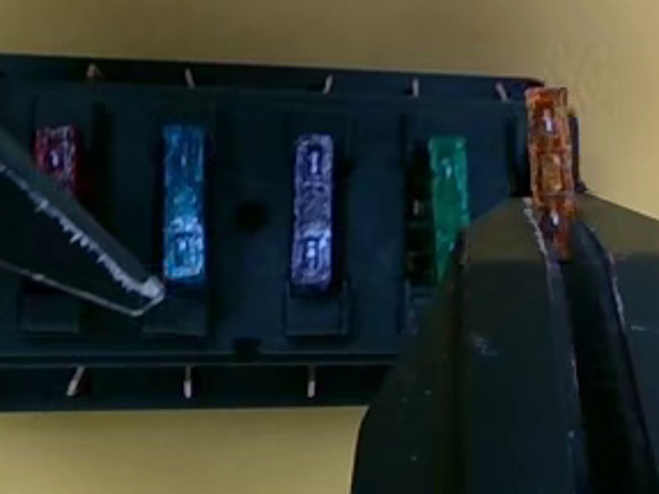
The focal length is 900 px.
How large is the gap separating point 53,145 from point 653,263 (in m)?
0.081

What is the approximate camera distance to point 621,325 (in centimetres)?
6.8

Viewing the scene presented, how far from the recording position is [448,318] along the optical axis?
0.075 meters

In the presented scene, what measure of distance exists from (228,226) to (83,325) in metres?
0.022

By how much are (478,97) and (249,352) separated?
0.179ft

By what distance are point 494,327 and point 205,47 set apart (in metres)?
0.096

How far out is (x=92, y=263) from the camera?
0.088m

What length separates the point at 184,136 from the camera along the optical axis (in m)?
0.123

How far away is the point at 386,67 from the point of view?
0.151 m

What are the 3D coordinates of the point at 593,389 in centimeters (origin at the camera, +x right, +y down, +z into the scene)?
(2.1, 1.1, 7.0)

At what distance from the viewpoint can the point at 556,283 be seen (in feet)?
0.241

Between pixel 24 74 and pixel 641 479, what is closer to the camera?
pixel 641 479

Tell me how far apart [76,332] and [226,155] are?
0.096ft

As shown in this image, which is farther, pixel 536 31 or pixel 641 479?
pixel 536 31

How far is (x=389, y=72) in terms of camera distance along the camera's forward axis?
146mm

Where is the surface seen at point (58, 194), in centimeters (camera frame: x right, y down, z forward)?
(-2.4, -0.5, 8.6)

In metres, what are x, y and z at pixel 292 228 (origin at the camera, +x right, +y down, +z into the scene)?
(-0.005, -0.003, 0.125)

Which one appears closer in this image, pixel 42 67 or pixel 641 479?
pixel 641 479

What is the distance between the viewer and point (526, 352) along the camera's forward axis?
0.218ft

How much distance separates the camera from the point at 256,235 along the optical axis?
4.97 inches

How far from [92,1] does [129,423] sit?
6.6cm
